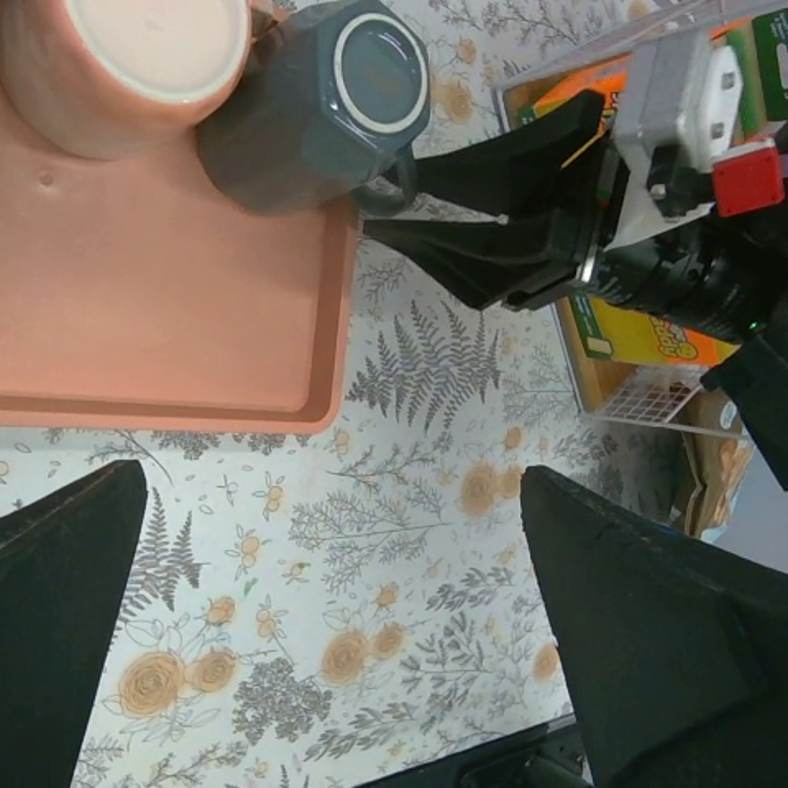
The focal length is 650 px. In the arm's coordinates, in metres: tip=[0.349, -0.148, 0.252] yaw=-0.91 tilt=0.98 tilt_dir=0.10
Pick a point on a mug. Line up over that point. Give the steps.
Mug: pixel (107, 77)
Going straight down, the gripper lands at: (74, 403)
Offset right in the image ≈ -0.007 m, ignoring height (the point only appears right of the landing spot because of the viewpoint)
Offset up in the image ≈ 0.125 m
Image right, in the arm's axes = (cos(yaw), sin(yaw)) = (cos(-0.91), sin(-0.91)) = (0.614, -0.790)
Image up, in the arm's axes = (-sin(yaw), cos(yaw)) = (0.790, 0.614)
Move = offset right · image right + offset up · image up = -0.007 · (0.614, -0.790) + 0.125 · (0.790, 0.614) = (0.094, 0.082) m
Goal = tip + move = (0.349, -0.148) + (0.094, 0.082) = (0.443, -0.066) m
Length of the move = √(0.094² + 0.082²) = 0.125 m
Lined up already (within 0.02 m)? 0.125 ≥ 0.02, so no
